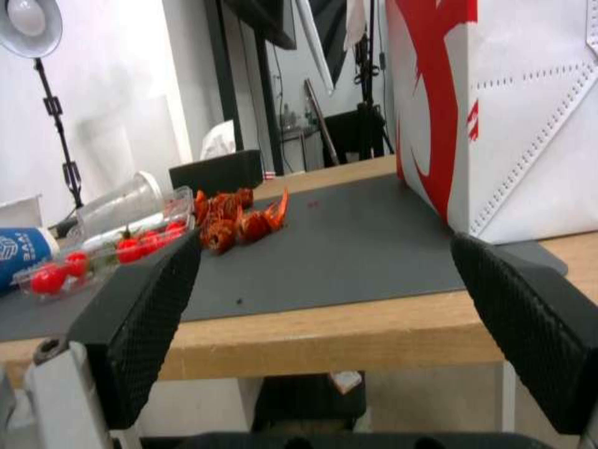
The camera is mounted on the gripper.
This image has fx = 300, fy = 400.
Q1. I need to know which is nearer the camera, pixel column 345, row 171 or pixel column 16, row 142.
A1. Pixel column 345, row 171.

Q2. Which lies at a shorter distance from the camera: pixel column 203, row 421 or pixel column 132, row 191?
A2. Pixel column 132, row 191.

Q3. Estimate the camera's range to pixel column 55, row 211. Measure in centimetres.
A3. 104.3cm.

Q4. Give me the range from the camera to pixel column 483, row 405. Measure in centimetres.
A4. 111.9cm.

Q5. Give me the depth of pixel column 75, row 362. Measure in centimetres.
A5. 6.2cm.

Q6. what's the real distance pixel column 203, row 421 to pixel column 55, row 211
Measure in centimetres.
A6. 79.1cm.

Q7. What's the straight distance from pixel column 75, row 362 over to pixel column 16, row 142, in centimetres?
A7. 134.2cm.

